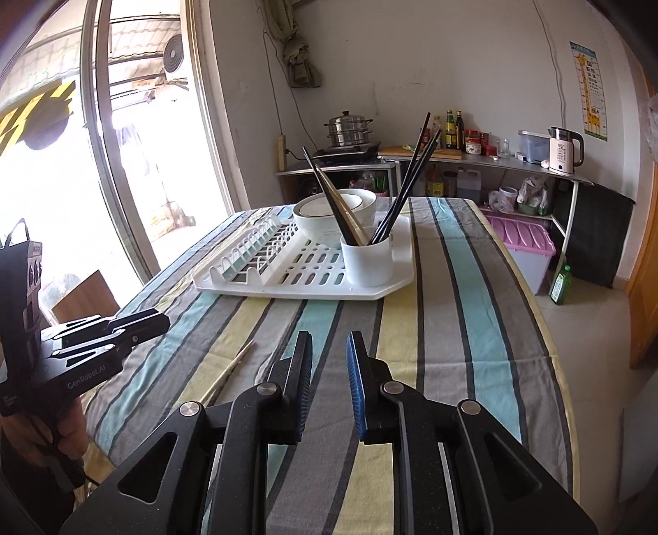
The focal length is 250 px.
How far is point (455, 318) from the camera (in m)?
0.274
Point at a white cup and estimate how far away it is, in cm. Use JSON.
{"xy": [369, 264], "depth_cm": 31.8}
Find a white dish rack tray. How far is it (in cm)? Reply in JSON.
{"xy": [277, 268], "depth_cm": 42.8}
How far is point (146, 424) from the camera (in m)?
0.198
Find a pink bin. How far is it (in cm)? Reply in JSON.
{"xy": [529, 244], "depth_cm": 101.2}
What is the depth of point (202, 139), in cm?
116.3
